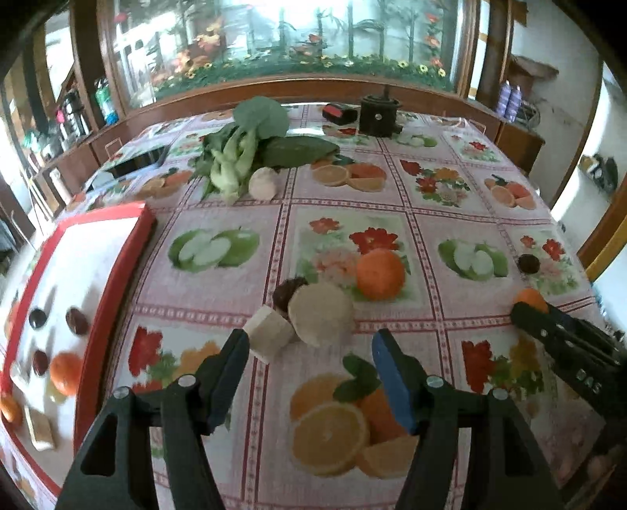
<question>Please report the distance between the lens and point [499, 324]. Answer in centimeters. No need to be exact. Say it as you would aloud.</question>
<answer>fifteen centimetres</answer>
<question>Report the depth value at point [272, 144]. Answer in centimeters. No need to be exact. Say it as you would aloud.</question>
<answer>twenty-eight centimetres</answer>
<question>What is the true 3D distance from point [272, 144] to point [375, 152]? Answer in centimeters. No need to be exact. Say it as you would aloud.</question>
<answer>fourteen centimetres</answer>
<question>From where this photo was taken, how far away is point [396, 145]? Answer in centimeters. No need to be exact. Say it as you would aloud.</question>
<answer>thirty-one centimetres</answer>
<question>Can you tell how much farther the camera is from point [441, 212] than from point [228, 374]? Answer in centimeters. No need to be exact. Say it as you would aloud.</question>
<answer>fourteen centimetres</answer>
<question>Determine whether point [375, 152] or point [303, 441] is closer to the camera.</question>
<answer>point [303, 441]</answer>
